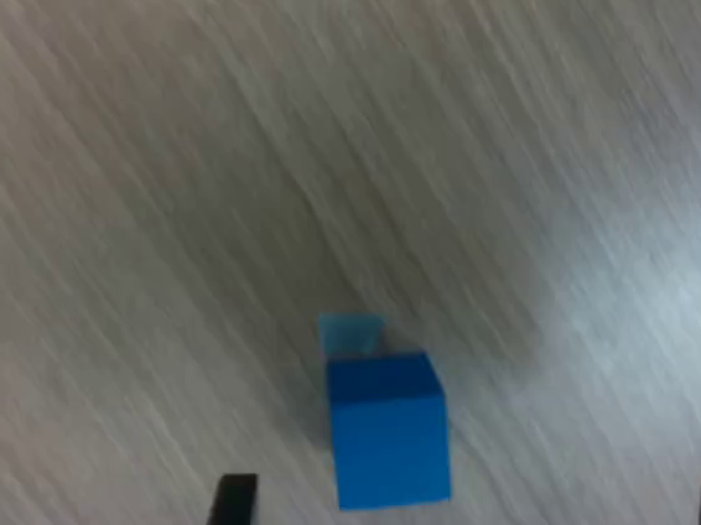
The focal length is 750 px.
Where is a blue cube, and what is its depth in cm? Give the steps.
Pixel: (389, 422)
Endpoints: (332, 436), (447, 425)
Apparent size = √((447 − 332)² + (436 − 425)²) = 116 px
Physical size ≈ 2.5 cm
Depth = focal length × physical size ÷ apparent size = 750 × 2.5 ÷ 116 = 16.2 cm
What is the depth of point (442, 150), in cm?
17.8
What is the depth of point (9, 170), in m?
0.18
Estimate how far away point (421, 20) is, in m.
0.17
